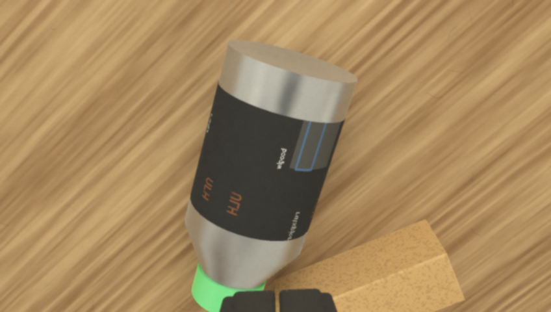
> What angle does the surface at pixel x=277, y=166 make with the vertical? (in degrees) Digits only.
85
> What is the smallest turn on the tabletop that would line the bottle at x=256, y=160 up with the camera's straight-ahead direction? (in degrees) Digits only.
19
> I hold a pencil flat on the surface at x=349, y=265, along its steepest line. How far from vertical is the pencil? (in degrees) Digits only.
0
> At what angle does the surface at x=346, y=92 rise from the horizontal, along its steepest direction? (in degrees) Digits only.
54
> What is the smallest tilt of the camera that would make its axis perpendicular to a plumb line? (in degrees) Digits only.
70
